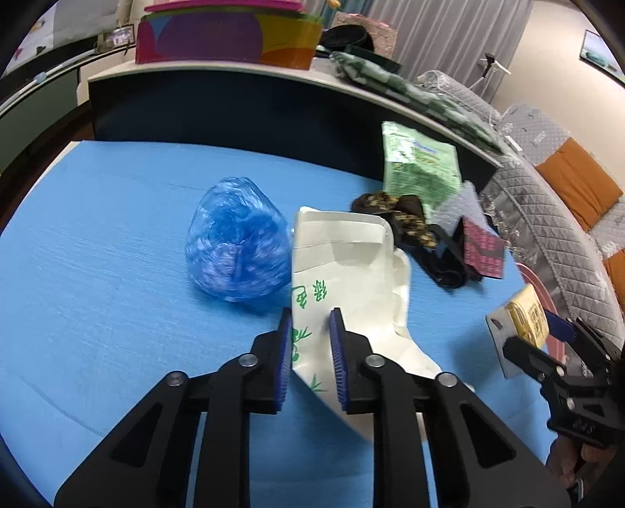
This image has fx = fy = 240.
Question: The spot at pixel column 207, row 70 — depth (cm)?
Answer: It's roughly 17.5 centimetres from the lens.

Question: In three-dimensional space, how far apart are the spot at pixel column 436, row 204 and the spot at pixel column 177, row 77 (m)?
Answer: The distance is about 0.316 metres.

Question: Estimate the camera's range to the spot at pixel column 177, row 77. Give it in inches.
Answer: 6.8 inches from the camera.

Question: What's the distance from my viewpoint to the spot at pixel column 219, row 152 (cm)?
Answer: That's 23.8 centimetres.

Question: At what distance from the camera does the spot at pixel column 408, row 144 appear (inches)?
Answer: Roughly 8.5 inches from the viewpoint.

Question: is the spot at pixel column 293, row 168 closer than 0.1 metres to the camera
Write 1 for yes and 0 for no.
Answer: 0

